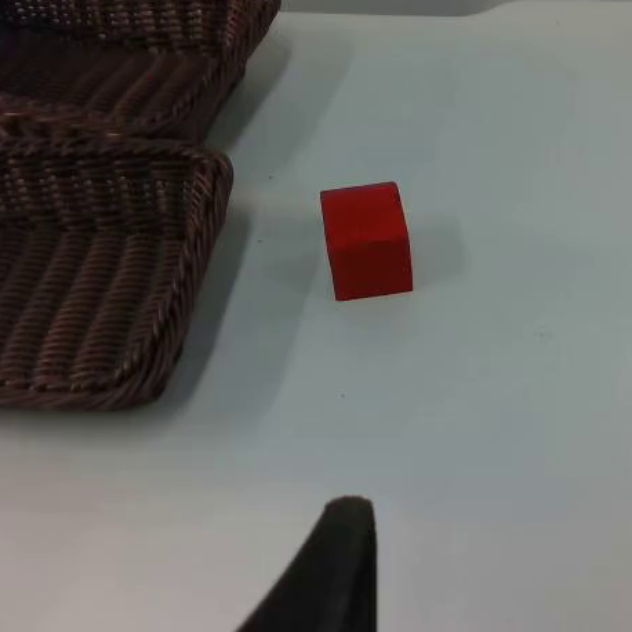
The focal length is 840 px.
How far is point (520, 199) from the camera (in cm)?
56.6
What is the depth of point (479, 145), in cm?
60.6
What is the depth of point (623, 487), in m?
0.42
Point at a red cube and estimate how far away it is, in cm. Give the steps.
Location: (367, 242)
Edge pixels: (360, 185), (375, 296)
Size in pixels = √((375 − 360)² + (296 − 185)²) = 112 px
True size ≈ 6.7 cm
Depth = focal length × true size ÷ size in pixels = 840 × 6.7 ÷ 112 = 50.2 cm
